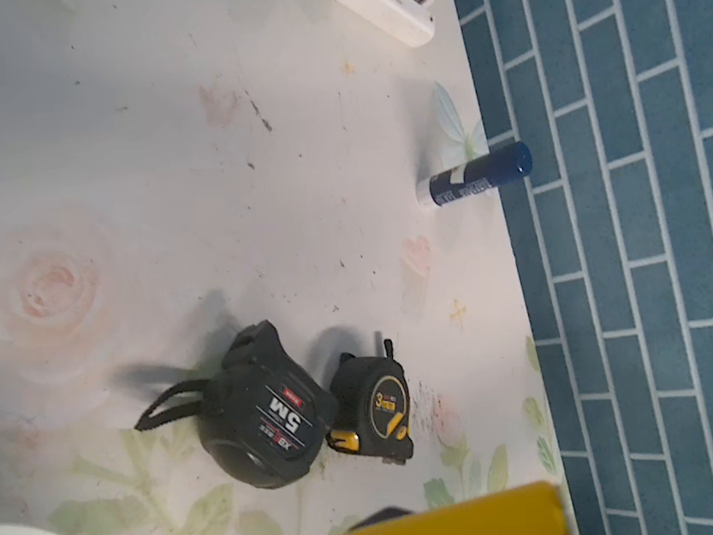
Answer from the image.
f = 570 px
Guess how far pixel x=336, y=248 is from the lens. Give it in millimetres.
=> 415
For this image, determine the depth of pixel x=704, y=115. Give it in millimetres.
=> 505
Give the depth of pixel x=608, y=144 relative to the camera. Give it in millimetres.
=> 560
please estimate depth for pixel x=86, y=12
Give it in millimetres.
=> 316
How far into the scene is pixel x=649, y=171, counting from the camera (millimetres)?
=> 541
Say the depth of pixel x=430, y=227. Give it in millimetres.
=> 503
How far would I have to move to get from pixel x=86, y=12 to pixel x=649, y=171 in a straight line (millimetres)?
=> 476
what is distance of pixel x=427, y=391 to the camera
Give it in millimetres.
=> 459
